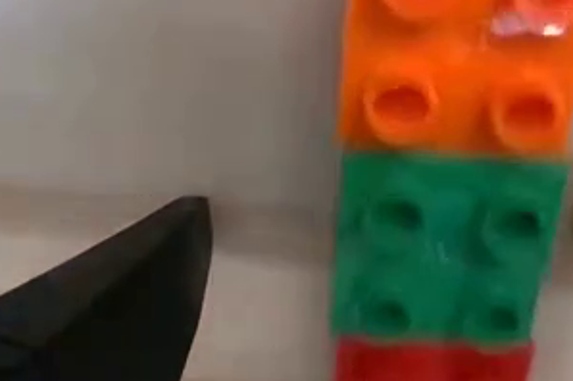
The distance from the camera to the green brick comes out to 9 cm.
Measured across, the green brick comes to 3 cm.
